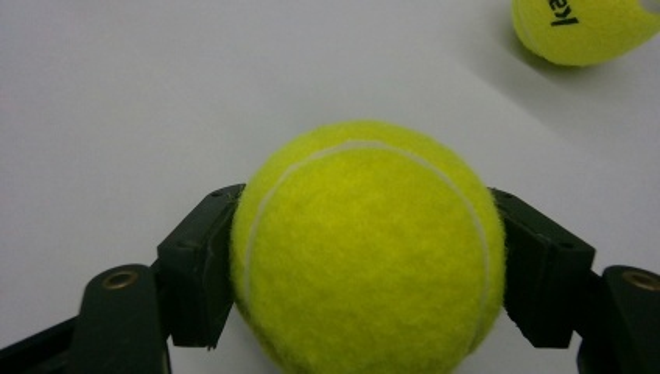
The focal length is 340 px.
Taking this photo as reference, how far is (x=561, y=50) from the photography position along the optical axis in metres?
0.157

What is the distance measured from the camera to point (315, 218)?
2.45 inches

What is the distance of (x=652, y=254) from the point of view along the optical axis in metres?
0.144

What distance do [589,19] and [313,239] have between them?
157mm

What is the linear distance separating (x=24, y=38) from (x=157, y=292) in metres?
0.200

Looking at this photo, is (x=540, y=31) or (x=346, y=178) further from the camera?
(x=540, y=31)

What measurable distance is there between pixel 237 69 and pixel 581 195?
177 millimetres

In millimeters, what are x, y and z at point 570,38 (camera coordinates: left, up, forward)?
(-107, 66, 149)

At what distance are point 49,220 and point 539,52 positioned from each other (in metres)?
0.239

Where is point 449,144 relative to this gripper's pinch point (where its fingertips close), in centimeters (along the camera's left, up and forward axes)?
(-4.8, 2.7, 4.9)

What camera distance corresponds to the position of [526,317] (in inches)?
2.88

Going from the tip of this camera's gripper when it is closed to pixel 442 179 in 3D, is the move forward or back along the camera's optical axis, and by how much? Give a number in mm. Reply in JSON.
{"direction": "back", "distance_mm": 47}

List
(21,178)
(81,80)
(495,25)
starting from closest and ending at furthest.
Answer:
(21,178)
(81,80)
(495,25)

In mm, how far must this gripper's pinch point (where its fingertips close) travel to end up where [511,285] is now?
50

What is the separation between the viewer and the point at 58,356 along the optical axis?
54 millimetres

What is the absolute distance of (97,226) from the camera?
141mm

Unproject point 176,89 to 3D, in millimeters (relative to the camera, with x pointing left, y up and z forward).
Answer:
(77, 49, 170)

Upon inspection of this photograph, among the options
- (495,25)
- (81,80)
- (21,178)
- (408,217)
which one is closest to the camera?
(408,217)

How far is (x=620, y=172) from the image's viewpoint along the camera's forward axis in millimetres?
159

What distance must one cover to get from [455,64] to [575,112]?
0.065 meters

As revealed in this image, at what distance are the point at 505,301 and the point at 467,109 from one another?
0.114 meters

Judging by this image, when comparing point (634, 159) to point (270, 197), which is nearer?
point (270, 197)

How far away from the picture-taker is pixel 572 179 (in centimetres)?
15.6

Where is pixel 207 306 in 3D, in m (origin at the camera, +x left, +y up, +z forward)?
(0.024, -0.023, 0.066)

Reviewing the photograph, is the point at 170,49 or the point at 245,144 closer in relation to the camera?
the point at 245,144

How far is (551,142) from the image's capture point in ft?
0.537

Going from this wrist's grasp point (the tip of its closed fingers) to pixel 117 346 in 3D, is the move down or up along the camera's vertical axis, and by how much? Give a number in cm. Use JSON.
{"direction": "down", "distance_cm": 1.6}
